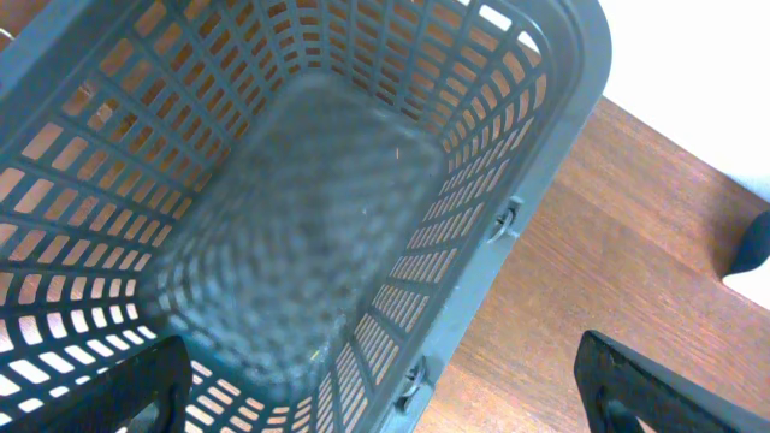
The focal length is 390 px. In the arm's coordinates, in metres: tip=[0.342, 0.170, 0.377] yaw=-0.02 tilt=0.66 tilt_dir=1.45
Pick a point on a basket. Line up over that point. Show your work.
Basket: at (426, 96)
Where the gripper would land: (359, 309)
Offset right in the image ≈ 0.065 m
Offset up in the image ≈ 0.230 m
Image right, in the arm's axes = (cos(yaw), sin(yaw)) = (cos(-0.02), sin(-0.02)) = (1.000, -0.020)
Image up, in the arm's axes = (-sin(yaw), cos(yaw)) = (0.020, 1.000)
Move = offset right × image right + offset up × image up = 0.065 × (1.000, -0.020) + 0.230 × (0.020, 1.000) = (0.070, 0.229) m
Goal = tip + move = (0.342, 0.170) + (0.070, 0.229) = (0.412, 0.399) m
Distance to move = √(0.070² + 0.229²) = 0.239 m
Lined up before the move (within 0.02 m)? 0.239 ≥ 0.02, so no
